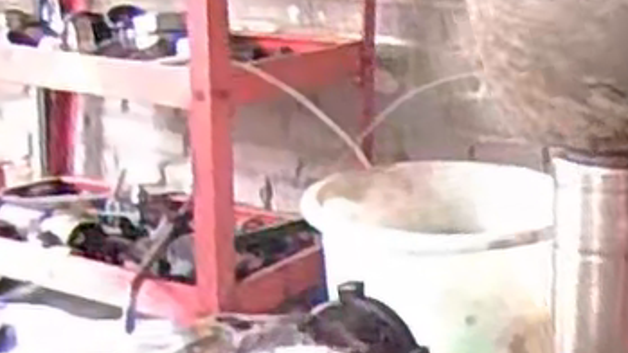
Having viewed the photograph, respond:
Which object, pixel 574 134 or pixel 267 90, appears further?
pixel 267 90

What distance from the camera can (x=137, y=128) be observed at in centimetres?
235.2

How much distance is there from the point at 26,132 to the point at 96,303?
0.694 metres

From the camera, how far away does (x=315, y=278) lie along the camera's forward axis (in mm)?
1854

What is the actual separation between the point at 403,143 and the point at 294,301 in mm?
332

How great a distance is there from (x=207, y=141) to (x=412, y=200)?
0.982 feet

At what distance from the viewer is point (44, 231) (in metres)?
1.943

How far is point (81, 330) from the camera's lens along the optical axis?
1.819 metres

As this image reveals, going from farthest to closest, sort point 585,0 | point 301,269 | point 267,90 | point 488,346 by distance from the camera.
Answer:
point 301,269
point 267,90
point 488,346
point 585,0

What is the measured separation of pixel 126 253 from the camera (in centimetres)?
193.4

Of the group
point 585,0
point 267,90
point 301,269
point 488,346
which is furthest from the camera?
point 301,269

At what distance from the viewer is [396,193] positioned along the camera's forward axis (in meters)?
1.628

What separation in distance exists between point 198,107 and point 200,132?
0.116ft

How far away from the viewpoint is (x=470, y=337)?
1.392m

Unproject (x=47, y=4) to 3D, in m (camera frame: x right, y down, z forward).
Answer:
(-0.515, -0.336, 2.301)

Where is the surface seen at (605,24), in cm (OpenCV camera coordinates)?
(4.6, -2.4, 17.9)

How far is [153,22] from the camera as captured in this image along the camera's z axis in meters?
1.862

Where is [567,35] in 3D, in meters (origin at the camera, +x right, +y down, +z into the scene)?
(0.041, -0.023, 0.182)

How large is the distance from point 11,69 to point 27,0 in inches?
27.67

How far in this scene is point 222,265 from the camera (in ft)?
5.581

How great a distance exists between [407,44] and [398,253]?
740 mm

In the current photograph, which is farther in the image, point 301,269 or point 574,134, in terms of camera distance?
point 301,269
